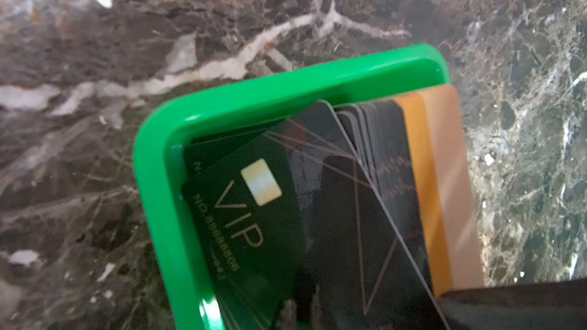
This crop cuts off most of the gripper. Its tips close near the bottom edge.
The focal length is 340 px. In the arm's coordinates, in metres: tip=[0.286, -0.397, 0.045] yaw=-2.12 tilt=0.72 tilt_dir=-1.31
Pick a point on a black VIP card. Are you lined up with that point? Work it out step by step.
Black VIP card: at (245, 213)
Where the gripper would land if it went straight down: (252, 280)
Gap right in the image ~ -0.011 m
Gap up in the image ~ 0.027 m
Image right, in the arm's axes = (cos(yaw), sin(yaw)) = (cos(-2.12), sin(-2.12)) = (-0.522, -0.853)
Image up, in the arm's axes = (-sin(yaw), cos(yaw)) = (0.853, -0.522)
Move = gap right * image right + gap up * image up = -0.011 * (-0.522, -0.853) + 0.027 * (0.853, -0.522) = (0.029, -0.005) m
Target = tip + move = (0.286, -0.397) + (0.029, -0.005) = (0.315, -0.402) m
Length of the move = sqrt(0.029**2 + (-0.005)**2) = 0.029 m
Lined up (within 0.02 m)? 0.029 >= 0.02, so no
